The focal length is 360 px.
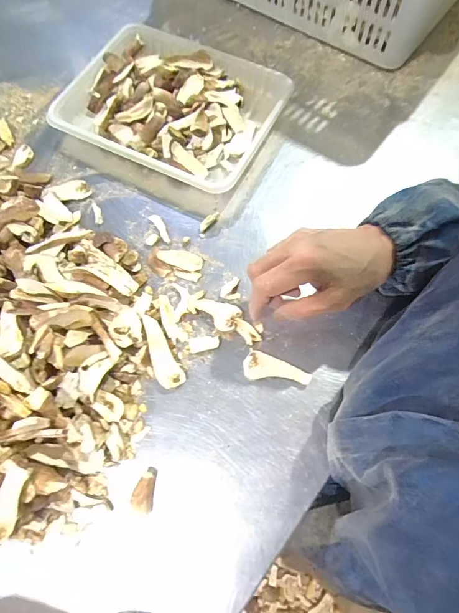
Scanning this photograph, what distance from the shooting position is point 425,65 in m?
0.494

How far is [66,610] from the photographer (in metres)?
0.303

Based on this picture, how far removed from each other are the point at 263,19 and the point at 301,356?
1.687ft

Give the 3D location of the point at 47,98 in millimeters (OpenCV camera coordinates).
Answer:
(-250, -285, 499)

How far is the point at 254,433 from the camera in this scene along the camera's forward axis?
13.70 inches

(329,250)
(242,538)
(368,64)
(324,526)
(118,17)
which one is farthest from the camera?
(118,17)

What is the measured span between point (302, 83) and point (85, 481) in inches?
21.32

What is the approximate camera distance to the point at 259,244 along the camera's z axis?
16.75 inches

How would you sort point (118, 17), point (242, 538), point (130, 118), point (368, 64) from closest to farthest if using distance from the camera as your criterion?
point (242, 538) → point (130, 118) → point (368, 64) → point (118, 17)

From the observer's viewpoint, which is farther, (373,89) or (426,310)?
(373,89)

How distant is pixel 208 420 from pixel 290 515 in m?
0.109

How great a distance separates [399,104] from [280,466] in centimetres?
47.1

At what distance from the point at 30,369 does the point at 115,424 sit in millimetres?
88

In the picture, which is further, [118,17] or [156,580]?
[118,17]

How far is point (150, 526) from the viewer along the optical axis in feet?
1.061

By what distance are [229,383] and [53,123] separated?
1.266 feet

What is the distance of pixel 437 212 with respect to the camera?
281 millimetres

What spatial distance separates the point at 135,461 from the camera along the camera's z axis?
13.36 inches

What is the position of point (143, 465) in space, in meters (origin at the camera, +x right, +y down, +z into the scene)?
(-0.080, 0.148, 0.339)

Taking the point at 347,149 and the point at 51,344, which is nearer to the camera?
the point at 51,344

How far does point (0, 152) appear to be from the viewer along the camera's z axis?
18.43 inches

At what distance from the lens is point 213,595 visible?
305mm

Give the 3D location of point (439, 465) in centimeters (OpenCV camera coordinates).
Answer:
(11.3, 8.5, 19.5)
